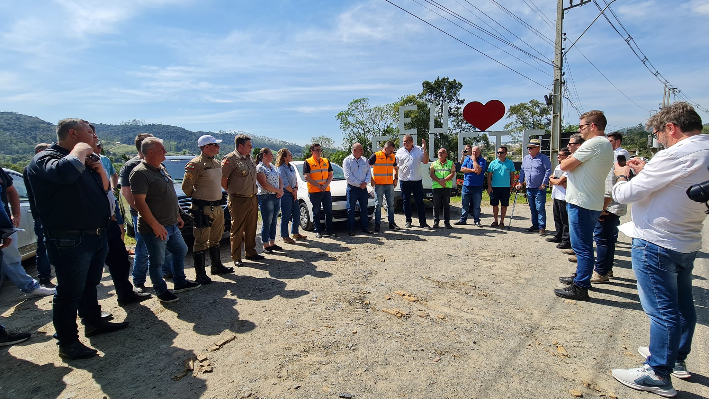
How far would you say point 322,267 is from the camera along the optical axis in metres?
5.20

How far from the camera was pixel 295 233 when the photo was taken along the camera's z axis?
6.91 meters

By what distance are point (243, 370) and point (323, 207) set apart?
4.70 meters

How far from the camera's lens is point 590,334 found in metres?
3.18

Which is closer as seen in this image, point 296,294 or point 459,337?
point 459,337

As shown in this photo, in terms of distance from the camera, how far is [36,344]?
3195 millimetres

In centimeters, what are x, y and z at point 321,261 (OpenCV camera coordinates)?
(-54, 101, 555)

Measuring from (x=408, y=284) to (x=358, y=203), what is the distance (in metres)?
3.55

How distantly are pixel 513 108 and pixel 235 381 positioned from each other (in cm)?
4270

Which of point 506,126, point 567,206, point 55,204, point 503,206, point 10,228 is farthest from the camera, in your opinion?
point 506,126

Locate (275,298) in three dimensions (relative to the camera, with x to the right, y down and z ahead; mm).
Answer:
(-959, 1194, 4105)

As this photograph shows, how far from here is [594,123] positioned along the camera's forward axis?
3.72 meters

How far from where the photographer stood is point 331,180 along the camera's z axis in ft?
23.1

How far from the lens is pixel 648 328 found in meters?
3.25

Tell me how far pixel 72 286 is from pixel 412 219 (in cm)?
760

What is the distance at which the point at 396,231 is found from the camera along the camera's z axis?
7.63 meters

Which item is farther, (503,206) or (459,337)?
(503,206)

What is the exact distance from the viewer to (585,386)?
8.08 feet

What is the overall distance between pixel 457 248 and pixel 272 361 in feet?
14.0

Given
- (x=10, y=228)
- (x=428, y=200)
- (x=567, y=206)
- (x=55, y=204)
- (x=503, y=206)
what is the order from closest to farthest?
(x=55, y=204) < (x=10, y=228) < (x=567, y=206) < (x=503, y=206) < (x=428, y=200)

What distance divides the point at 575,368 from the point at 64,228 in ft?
14.0

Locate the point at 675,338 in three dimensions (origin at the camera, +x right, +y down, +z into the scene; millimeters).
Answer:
(2194, 950, 2314)

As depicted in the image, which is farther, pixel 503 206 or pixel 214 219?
pixel 503 206
